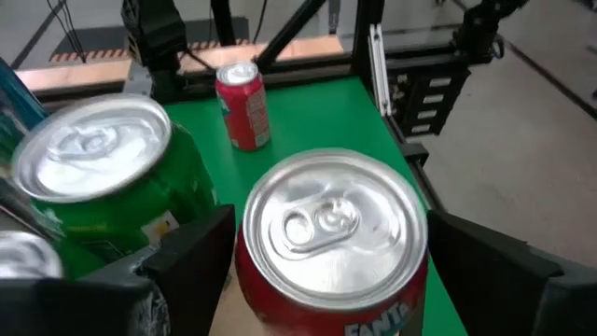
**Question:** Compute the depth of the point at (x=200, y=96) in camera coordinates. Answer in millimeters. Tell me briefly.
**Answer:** The point at (x=200, y=96) lies at roughly 564 millimeters from the camera.

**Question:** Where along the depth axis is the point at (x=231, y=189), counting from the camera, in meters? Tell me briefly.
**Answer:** The point at (x=231, y=189) is at a depth of 0.432 meters.

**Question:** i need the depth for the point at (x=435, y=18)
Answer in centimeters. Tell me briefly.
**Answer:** From where the picture was taken, the point at (x=435, y=18) is about 255.2 centimeters away.

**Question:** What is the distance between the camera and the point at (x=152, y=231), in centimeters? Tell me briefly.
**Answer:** The z-distance from the camera to the point at (x=152, y=231) is 11.2 centimeters.

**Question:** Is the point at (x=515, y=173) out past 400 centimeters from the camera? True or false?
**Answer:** false

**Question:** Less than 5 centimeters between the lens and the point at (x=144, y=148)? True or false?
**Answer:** false

